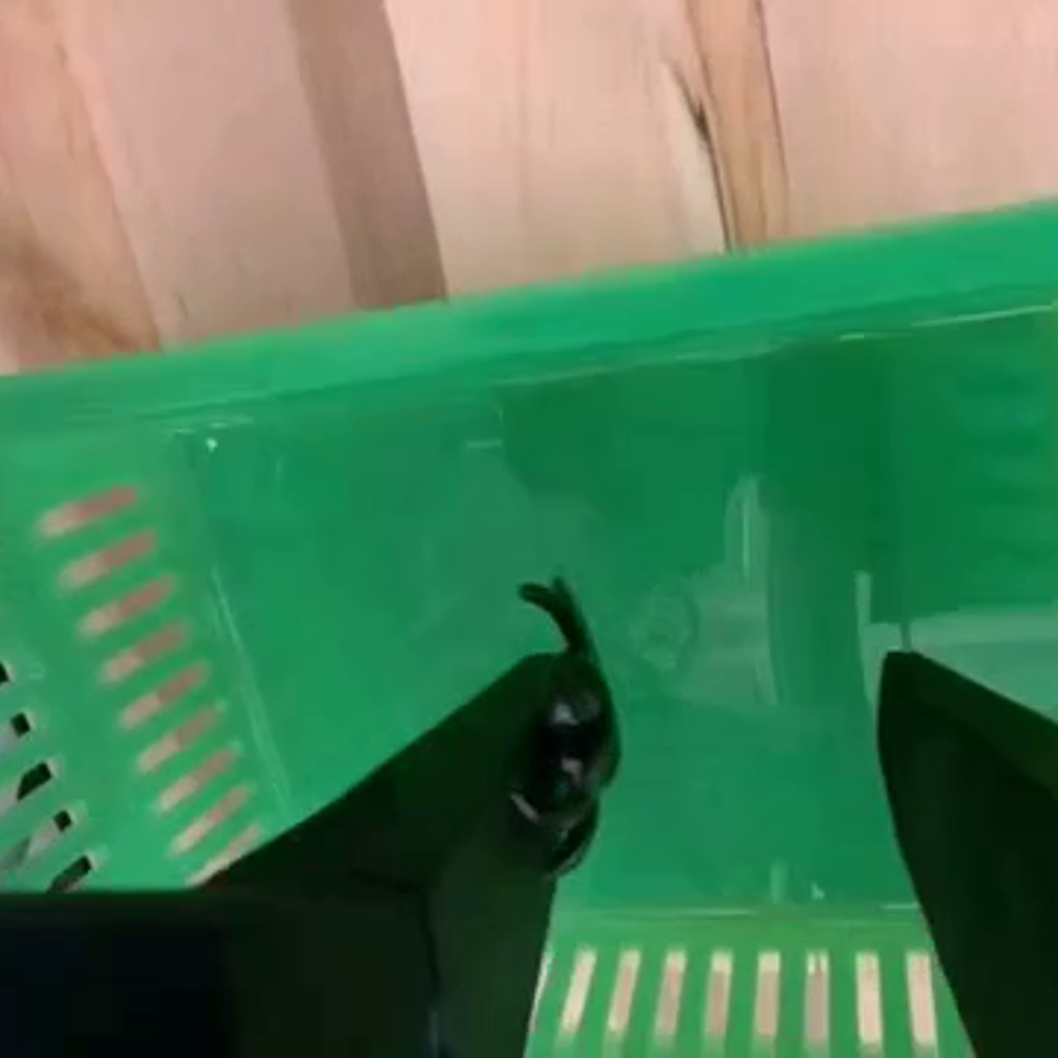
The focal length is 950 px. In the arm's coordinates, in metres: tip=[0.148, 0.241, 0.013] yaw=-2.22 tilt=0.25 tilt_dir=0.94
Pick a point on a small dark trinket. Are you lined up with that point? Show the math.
Small dark trinket: pixel (559, 733)
Spot straight below the gripper: (761, 617)
Error right in the picture ~ -0.014 m
Error up in the picture ~ 0.004 m
Picture right, in the arm's axes = (cos(yaw), sin(yaw)) = (cos(-2.22), sin(-2.22)) = (-0.605, -0.797)
Picture up, in the arm's axes = (-sin(yaw), cos(yaw)) = (0.797, -0.605)
Move = error right * picture right + error up * picture up = -0.014 * (-0.605, -0.797) + 0.004 * (0.797, -0.605) = (0.012, 0.009) m
New position = tip + move = (0.148, 0.241) + (0.012, 0.009) = (0.160, 0.250) m
Length of the move = sqrt(0.012**2 + 0.009**2) = 0.015 m
Lined up (within 0.02 m)? 0.015 < 0.02, so yes
